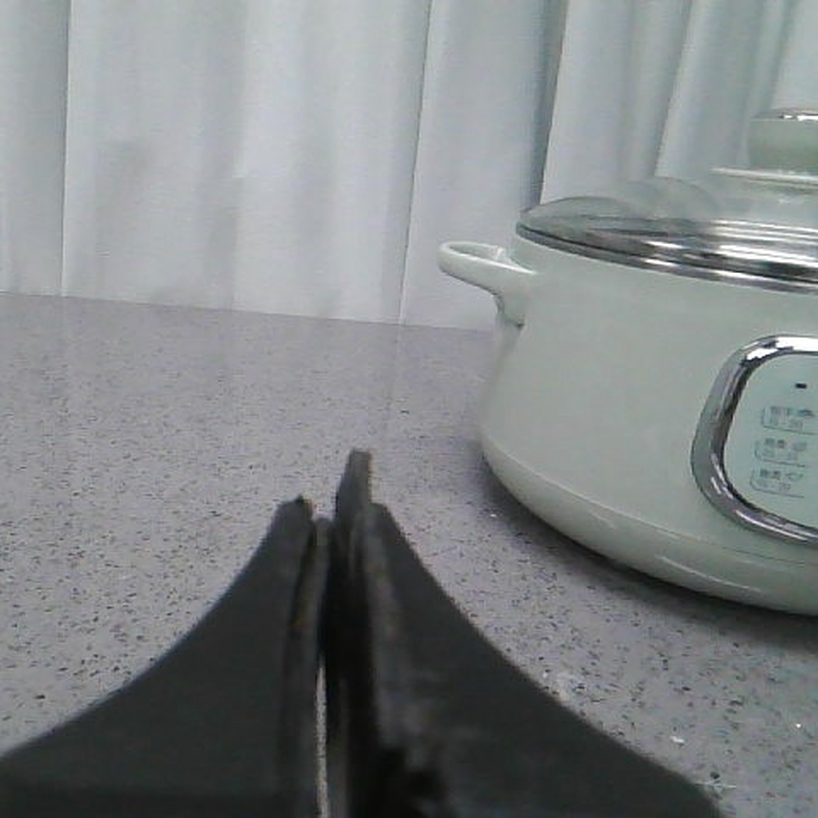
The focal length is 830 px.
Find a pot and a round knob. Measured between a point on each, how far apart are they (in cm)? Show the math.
Pot: at (684, 409), depth: about 30.7 cm
Round knob: at (796, 140), depth: about 36.3 cm
Offset in the image plane: about 13.4 cm
Depth offset = 36.3 - 30.7 = 5.6 cm
Distance = sqrt(offset in the image plane^2 + depth offset^2) = sqrt(13.4^2 + 5.6^2) = 14.5 cm
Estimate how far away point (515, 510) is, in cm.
40.7
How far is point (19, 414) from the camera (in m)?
0.476
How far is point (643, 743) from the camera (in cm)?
25.5
